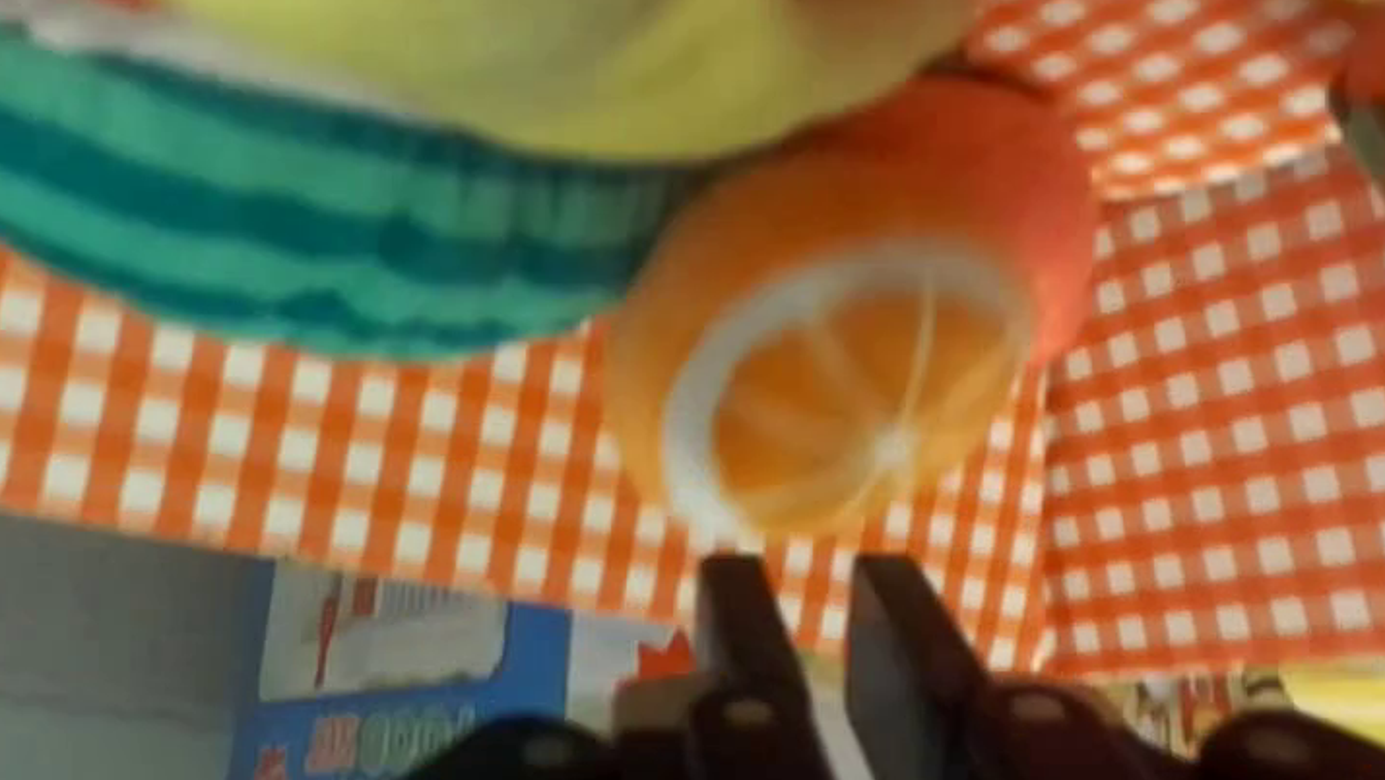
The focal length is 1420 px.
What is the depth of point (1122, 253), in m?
0.26
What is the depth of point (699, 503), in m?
0.20
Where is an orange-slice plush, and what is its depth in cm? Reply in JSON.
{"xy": [856, 292], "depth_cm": 18.0}
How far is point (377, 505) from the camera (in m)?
0.22
